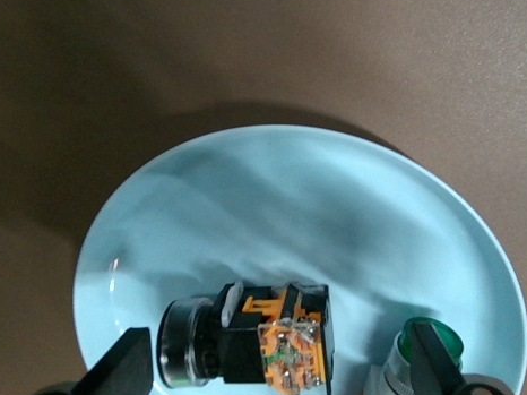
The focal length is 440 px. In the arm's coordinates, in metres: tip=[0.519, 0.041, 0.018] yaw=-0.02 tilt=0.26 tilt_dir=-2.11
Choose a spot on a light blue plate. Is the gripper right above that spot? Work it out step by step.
Light blue plate: pixel (258, 204)
Going straight down, the gripper lands at: (283, 335)
Error right in the image ≈ -0.013 m
Error up in the image ≈ 0.043 m
Image right, in the arm's axes = (cos(yaw), sin(yaw)) = (cos(-0.02), sin(-0.02)) = (1.000, -0.020)
Image up, in the arm's axes = (-sin(yaw), cos(yaw)) = (0.020, 1.000)
Move = error right × image right + error up × image up = -0.013 × (1.000, -0.020) + 0.043 × (0.020, 1.000) = (-0.012, 0.043) m
Target = tip + move = (0.519, 0.041) + (-0.012, 0.043) = (0.507, 0.084) m
Length of the move = √((-0.012)² + 0.043²) = 0.045 m
Lined up (within 0.02 m)? 0.045 ≥ 0.02, so no
